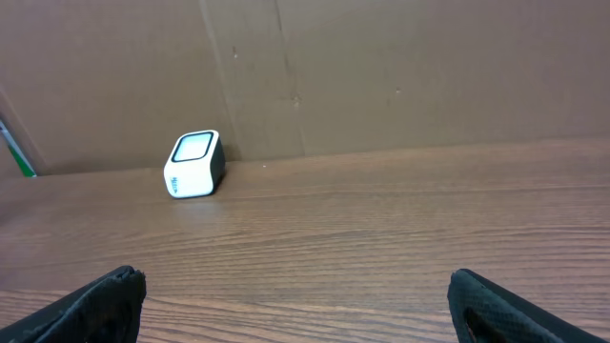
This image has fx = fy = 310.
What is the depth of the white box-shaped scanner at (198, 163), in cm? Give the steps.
Actual size ≈ 11.2 cm
Endpoints: (165, 167), (224, 160)
Size in the image = √((224 − 165)² + (167 − 160)²) = 59 px
Distance from the camera = focal length × actual size ÷ size in the image = 310 × 11.2 ÷ 59 = 58.8 cm
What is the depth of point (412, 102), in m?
0.56
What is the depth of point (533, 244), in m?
0.33
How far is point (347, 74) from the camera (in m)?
0.57
